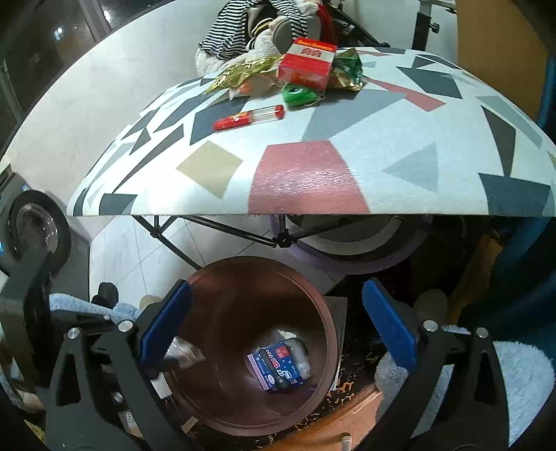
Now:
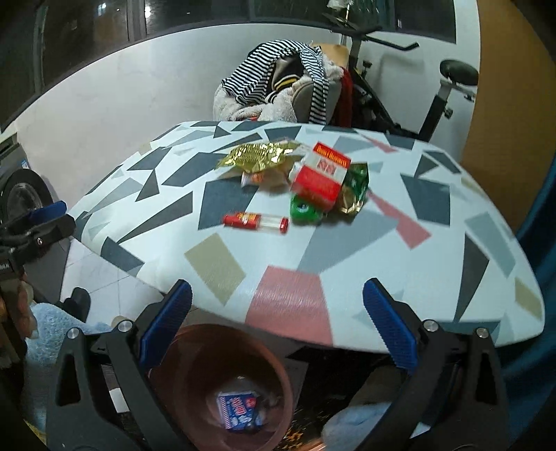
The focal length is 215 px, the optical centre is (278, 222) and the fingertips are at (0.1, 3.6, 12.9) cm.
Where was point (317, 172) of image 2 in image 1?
[302, 56]
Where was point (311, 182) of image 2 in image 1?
[297, 63]
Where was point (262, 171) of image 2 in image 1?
[249, 79]
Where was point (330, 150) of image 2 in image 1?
[312, 41]
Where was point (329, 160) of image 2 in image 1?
[313, 48]
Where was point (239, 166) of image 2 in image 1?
[226, 87]
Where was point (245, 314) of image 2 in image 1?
[247, 199]
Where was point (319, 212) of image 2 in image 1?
[315, 92]
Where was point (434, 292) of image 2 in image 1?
[469, 148]
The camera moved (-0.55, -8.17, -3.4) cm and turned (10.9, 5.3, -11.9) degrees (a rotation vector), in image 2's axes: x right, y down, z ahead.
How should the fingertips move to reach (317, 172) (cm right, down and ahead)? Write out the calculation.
Match in image 1: (302, 56)
Lens distortion: too large to triangulate
Depth by eye ~ 26.2 cm
Right of the camera ~ 4.9 cm
Down from the camera ~ -6.3 cm
Offset = (right, down, depth) - fingertips = (4.9, -6.3, 26.2) - (0.1, 3.6, 12.9) = (4.8, -9.9, 13.3) cm
Between the fingers? no
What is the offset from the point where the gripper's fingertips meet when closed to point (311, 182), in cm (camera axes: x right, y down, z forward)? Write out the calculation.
Match in image 1: (297, 63)
Lens distortion: too large to triangulate
Depth by eye ~ 25.6 cm
Right of the camera ~ 4.0 cm
Down from the camera ~ -4.9 cm
Offset = (right, down, depth) - fingertips = (4.0, -4.9, 25.6) - (0.1, 3.6, 12.9) = (3.9, -8.5, 12.7) cm
Between the fingers? no
